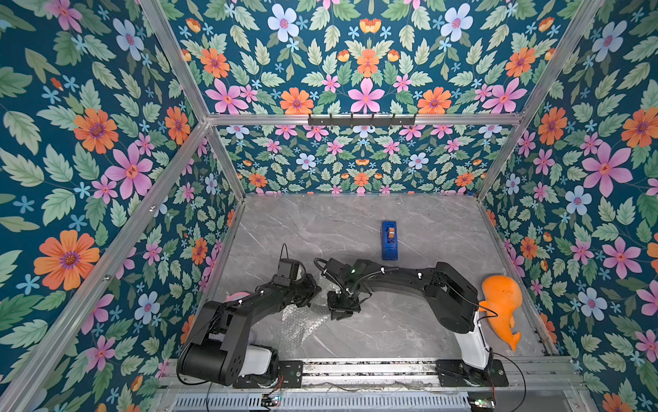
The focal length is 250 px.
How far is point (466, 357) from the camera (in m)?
0.63
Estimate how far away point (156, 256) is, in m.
0.75
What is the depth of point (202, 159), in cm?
96.2
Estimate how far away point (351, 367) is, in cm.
76.8
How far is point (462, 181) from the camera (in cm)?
120.8
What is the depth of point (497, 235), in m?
1.14
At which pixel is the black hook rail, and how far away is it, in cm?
(352, 121), 93.6 cm
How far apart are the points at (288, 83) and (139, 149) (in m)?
0.49
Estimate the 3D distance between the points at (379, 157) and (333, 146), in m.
0.21
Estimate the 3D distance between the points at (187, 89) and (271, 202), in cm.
53.6
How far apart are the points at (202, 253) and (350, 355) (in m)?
0.67
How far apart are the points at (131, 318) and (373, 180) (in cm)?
98.3
